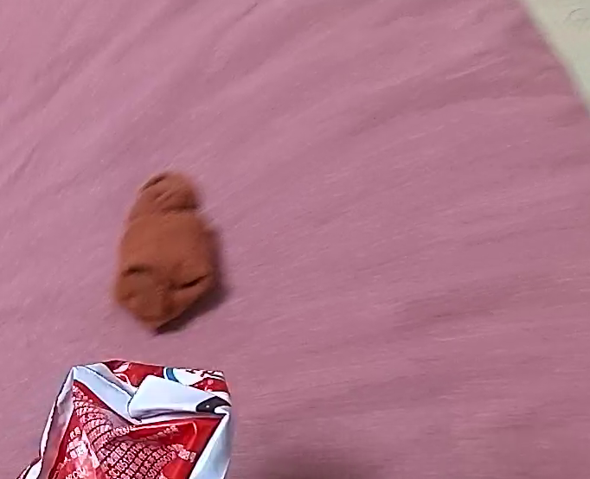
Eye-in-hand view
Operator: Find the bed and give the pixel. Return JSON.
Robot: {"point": [415, 317]}
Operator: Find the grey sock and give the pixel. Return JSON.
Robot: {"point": null}
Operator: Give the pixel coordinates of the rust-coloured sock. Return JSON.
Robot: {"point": [169, 254]}
